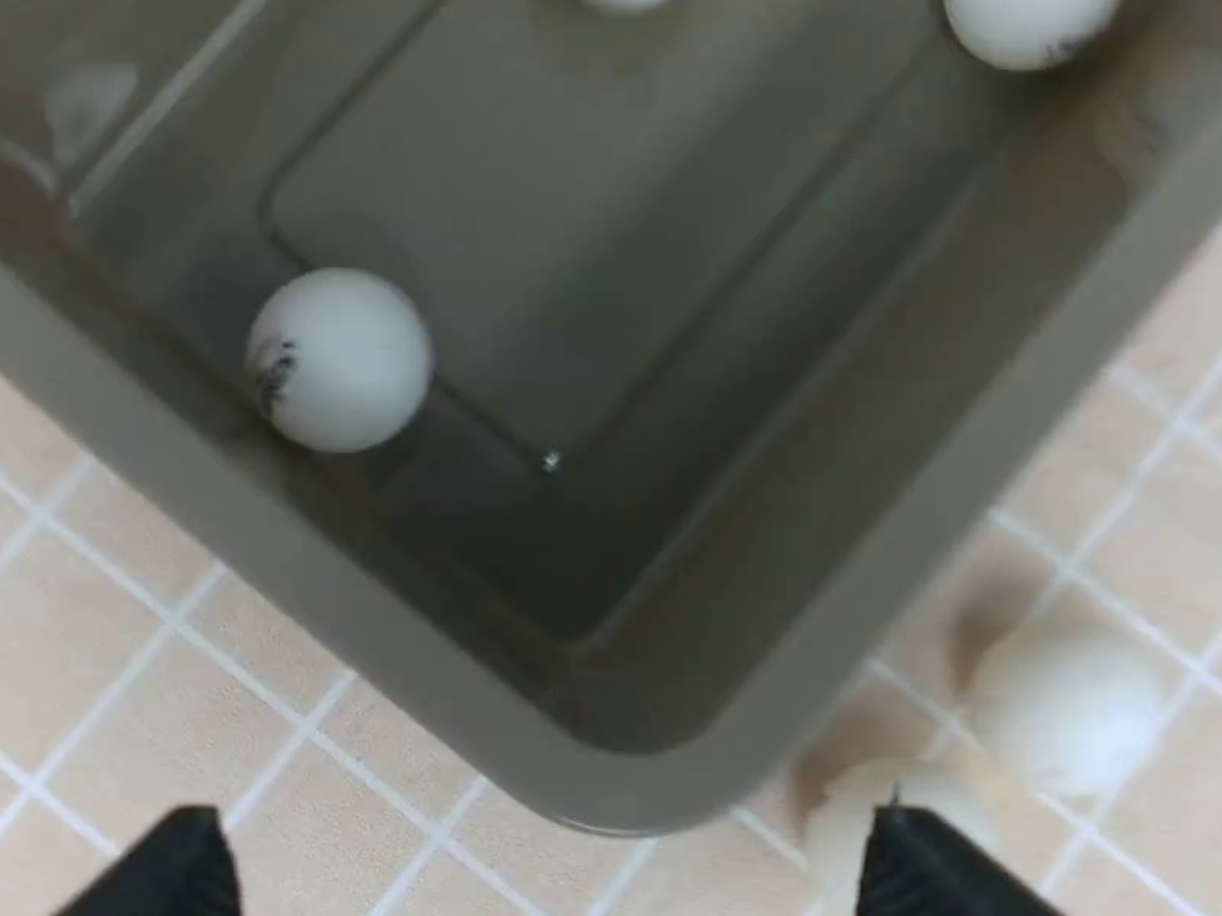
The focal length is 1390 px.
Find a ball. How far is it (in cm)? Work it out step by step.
Position in the image: (339, 343)
Endpoints: (246, 361), (431, 361)
Size in the image = 431 - 246 = 185 px
Real size: about 4.1 cm
Depth = focal length * real size / size in the image = 1390 * 4.1 / 185 = 30.8 cm
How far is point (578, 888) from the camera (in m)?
0.323
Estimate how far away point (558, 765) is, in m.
0.238
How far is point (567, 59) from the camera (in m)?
0.344
